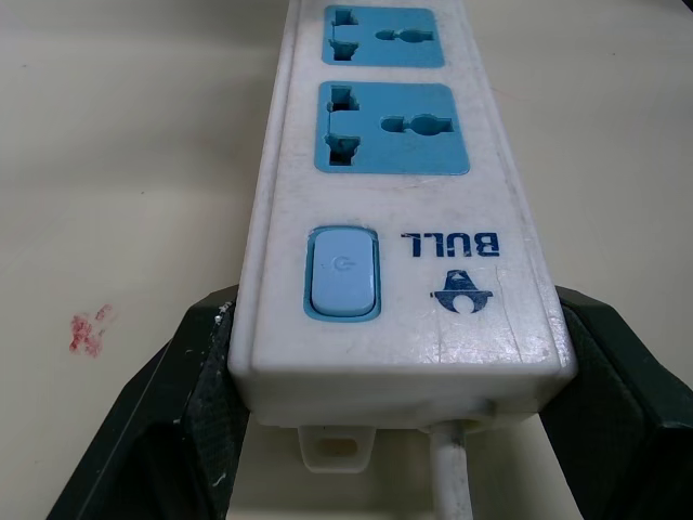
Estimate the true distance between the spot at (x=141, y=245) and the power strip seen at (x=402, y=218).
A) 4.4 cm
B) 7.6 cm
B) 7.6 cm
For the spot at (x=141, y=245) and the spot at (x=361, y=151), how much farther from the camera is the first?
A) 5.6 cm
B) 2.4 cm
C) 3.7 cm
B) 2.4 cm
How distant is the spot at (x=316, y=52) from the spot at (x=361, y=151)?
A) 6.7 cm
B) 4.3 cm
B) 4.3 cm
